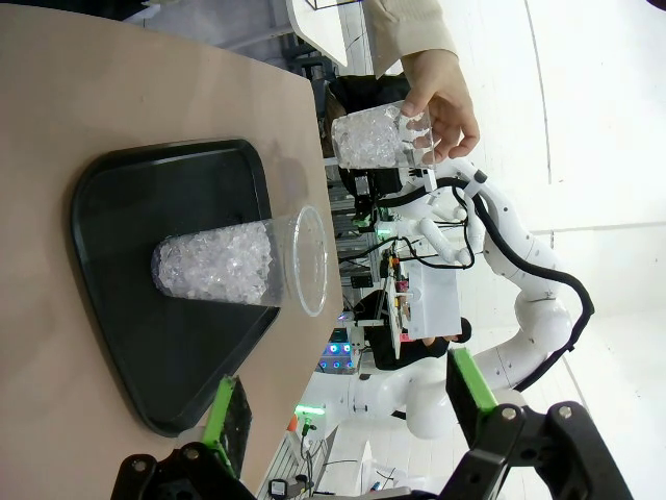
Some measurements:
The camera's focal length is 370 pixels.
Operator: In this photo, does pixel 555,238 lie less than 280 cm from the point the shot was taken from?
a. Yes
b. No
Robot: b. No
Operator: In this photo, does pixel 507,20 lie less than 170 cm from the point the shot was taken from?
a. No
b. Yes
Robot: a. No
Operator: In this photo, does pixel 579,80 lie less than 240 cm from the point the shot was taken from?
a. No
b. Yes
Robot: a. No
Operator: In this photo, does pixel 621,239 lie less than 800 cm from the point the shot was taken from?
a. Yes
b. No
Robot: a. Yes
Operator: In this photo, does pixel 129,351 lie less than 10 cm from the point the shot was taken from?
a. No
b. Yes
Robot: a. No
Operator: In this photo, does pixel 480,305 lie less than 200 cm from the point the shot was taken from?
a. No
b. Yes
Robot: a. No
